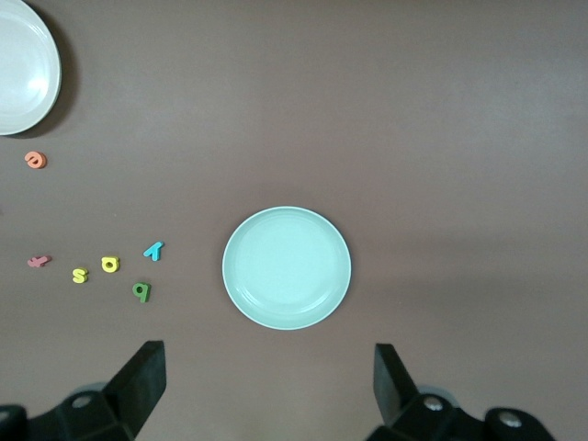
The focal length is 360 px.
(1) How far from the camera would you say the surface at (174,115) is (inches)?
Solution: Approx. 21in
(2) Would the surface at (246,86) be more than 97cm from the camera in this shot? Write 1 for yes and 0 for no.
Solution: 0
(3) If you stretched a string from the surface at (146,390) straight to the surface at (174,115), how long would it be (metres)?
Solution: Approx. 0.48m
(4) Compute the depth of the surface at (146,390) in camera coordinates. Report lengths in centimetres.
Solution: Approx. 13cm
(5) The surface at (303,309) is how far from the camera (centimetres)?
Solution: Approx. 58cm
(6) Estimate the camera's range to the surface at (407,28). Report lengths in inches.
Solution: Approx. 20in
